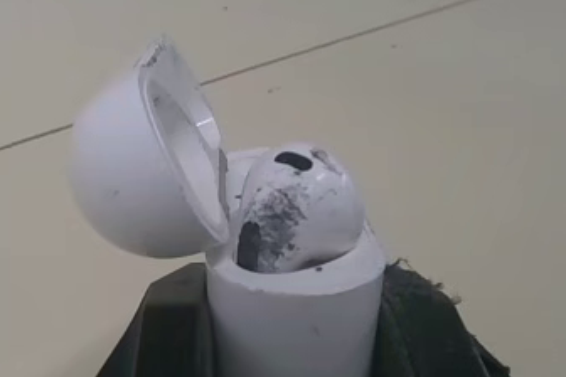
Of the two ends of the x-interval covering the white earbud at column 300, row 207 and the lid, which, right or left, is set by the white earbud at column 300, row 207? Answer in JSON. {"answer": "right"}
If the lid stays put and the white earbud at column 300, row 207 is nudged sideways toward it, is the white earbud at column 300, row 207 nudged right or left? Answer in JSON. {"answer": "left"}
